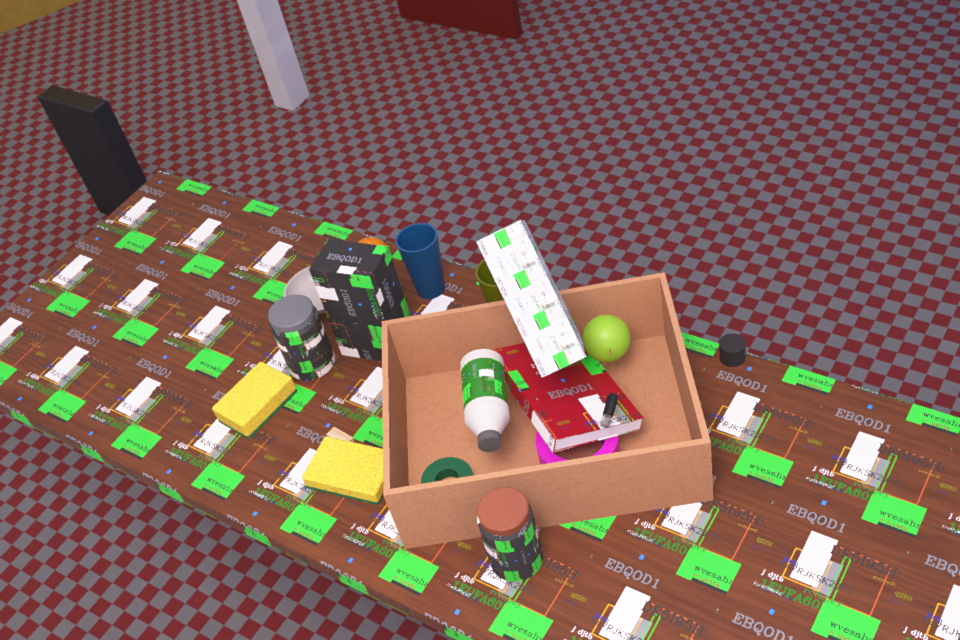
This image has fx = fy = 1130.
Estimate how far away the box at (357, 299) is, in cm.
165.9
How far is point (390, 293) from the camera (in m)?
1.623
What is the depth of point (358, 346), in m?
1.688
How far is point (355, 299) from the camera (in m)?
1.605
